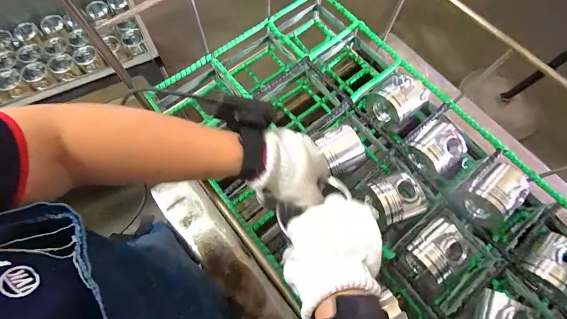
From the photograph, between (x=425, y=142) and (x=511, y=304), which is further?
(x=425, y=142)

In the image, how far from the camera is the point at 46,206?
0.202 metres

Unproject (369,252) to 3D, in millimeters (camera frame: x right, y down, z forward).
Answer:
(85, 92, 291)

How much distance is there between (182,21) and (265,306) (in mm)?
1691

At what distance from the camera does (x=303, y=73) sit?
2.183 ft

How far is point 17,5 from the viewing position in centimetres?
123.5

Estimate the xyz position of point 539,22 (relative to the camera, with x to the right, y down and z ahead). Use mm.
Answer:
(1442, -770, 1655)

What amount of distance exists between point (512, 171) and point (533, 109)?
1.203m

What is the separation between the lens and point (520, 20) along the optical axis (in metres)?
1.708

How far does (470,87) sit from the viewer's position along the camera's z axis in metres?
1.575

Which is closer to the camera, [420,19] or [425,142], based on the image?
[425,142]

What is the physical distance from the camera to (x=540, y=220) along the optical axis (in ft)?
1.731

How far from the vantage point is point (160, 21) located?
66.85 inches

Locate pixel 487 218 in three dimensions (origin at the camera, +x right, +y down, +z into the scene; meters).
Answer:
(0.398, 0.115, 0.576)

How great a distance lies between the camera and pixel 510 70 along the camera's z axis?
1.404m

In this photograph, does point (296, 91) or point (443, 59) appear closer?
point (296, 91)

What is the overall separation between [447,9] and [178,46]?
61.67 inches

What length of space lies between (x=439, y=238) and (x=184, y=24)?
175.3 centimetres

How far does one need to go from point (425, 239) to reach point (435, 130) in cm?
21.9

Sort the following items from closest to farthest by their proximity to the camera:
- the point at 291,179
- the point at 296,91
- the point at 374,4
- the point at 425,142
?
the point at 291,179
the point at 425,142
the point at 296,91
the point at 374,4

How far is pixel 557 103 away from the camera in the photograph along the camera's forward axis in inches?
52.65

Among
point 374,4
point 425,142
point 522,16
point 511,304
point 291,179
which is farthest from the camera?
point 374,4

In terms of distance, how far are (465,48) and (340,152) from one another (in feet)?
5.279
